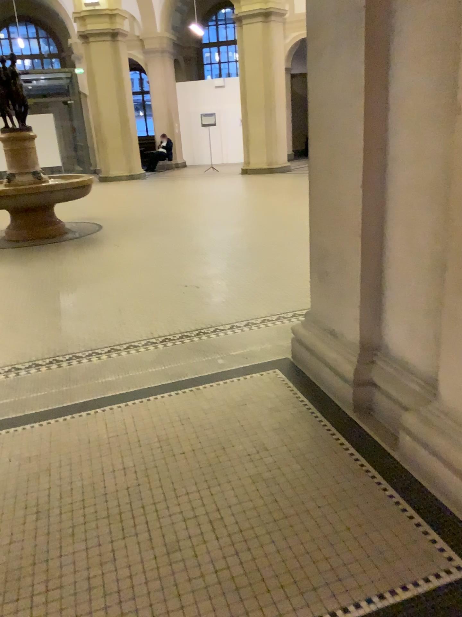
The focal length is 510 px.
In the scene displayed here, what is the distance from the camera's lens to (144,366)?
3174 millimetres

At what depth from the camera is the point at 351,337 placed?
101 inches

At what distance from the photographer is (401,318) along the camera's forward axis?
2279 millimetres

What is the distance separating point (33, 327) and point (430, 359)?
2.98 meters

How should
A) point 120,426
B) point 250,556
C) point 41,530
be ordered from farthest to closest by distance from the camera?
point 120,426, point 41,530, point 250,556

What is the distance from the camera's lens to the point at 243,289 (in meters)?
4.47

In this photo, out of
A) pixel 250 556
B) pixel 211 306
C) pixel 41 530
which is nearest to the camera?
pixel 250 556

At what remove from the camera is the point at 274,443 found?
2293mm

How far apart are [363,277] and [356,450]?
79 centimetres

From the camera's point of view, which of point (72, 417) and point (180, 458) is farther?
point (72, 417)

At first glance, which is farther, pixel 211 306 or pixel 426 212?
pixel 211 306

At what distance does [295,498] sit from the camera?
1.94 m

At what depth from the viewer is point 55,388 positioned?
9.69 feet

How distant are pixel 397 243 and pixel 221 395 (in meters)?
1.21

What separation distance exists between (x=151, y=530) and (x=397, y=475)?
38.3 inches

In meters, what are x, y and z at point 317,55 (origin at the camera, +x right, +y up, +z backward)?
(0.42, 1.17, -2.42)

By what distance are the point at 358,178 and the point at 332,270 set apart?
526 millimetres

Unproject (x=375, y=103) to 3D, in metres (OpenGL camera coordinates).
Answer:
(0.61, 0.83, -2.14)

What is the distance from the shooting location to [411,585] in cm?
155

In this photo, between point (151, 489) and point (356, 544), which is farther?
point (151, 489)

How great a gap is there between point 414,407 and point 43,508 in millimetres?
1532

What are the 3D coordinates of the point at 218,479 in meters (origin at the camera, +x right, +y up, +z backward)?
(-0.04, -0.72, -2.08)

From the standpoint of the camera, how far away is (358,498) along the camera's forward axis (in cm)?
192
